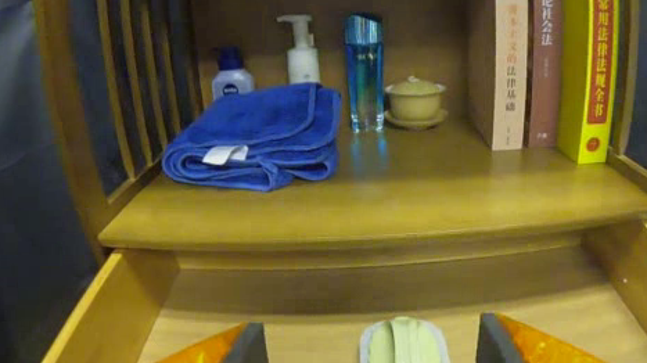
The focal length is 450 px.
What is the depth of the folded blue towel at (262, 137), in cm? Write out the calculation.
Real size ≈ 18.2 cm
Edges: (175, 137), (337, 137)
Size in pixels = 337 − 175 = 162 px
Depth = focal length × real size / size in pixels = 450 × 18.2 / 162 = 50.6 cm
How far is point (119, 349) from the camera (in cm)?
32.9
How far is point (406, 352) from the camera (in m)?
0.349
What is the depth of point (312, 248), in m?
0.368
